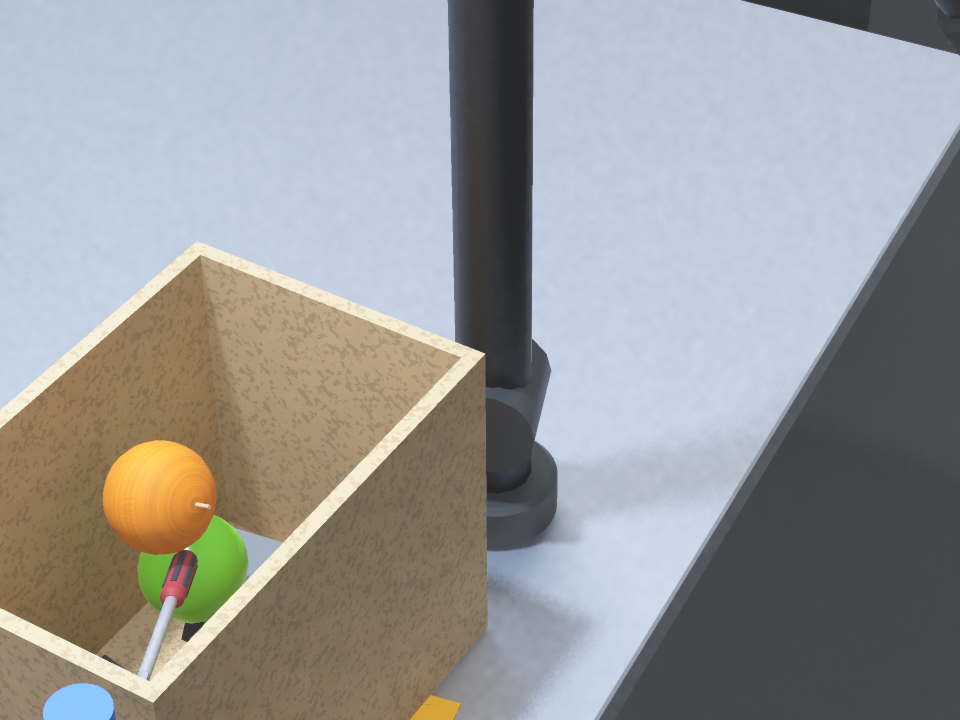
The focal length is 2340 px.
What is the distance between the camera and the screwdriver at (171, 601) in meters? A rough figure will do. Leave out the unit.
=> 1.3
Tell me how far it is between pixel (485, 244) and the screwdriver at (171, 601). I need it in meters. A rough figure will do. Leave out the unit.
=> 0.3
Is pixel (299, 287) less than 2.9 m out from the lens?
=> Yes
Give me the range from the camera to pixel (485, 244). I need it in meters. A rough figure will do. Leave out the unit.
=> 1.4
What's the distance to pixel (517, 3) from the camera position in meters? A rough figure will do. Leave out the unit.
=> 1.3
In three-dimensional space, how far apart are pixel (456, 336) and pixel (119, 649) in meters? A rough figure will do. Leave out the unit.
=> 0.3
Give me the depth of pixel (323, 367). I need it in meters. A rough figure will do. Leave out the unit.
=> 1.4
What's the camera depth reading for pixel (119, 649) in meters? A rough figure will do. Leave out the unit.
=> 1.4
